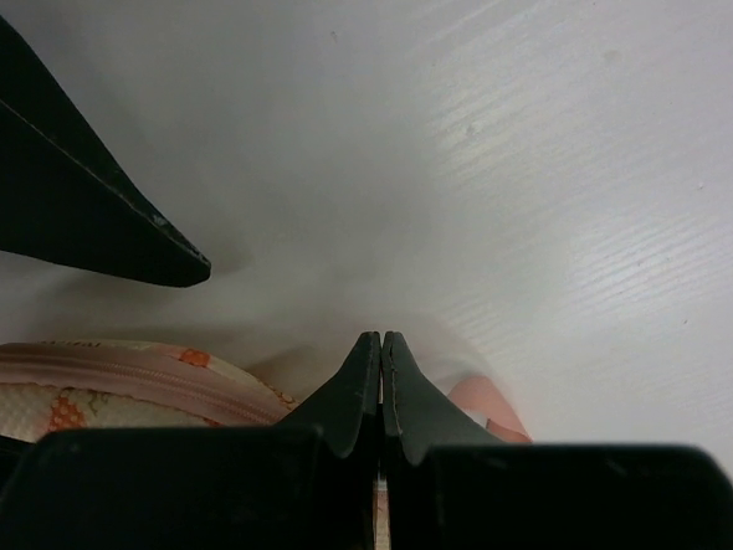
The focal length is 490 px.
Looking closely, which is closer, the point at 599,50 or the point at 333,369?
the point at 599,50

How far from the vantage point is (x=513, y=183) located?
156 mm

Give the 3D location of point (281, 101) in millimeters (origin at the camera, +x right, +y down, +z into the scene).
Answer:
(-26, -53, 149)

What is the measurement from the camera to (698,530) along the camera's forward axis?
29 mm

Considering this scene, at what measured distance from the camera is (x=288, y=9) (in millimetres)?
139

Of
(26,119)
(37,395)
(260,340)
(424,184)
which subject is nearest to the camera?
(26,119)

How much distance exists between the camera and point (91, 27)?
5.61 inches

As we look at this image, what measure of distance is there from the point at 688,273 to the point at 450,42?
4.51 inches

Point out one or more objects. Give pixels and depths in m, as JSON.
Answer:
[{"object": "pink strip", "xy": [491, 406], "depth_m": 0.186}]

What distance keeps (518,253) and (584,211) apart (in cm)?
2.5

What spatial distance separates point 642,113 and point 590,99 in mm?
17

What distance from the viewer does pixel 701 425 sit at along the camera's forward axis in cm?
19.2

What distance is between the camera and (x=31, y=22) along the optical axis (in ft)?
0.467

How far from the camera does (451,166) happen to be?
155 millimetres

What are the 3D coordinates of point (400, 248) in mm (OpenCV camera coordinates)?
(12, -9, 166)

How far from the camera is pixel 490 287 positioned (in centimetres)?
17.0

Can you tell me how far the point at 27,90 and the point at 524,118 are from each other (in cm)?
12.8
